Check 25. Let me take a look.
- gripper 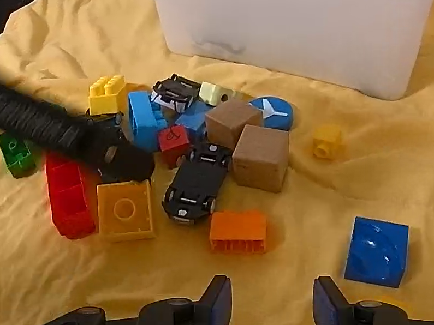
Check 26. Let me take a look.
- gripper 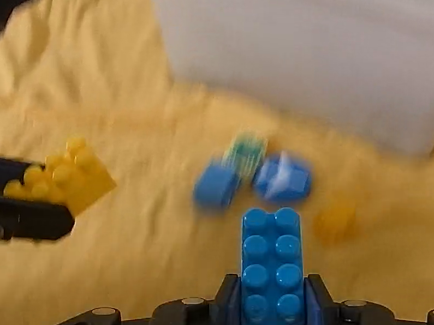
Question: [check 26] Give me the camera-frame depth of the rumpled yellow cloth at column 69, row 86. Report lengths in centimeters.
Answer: Somewhere near 33.0 centimetres.

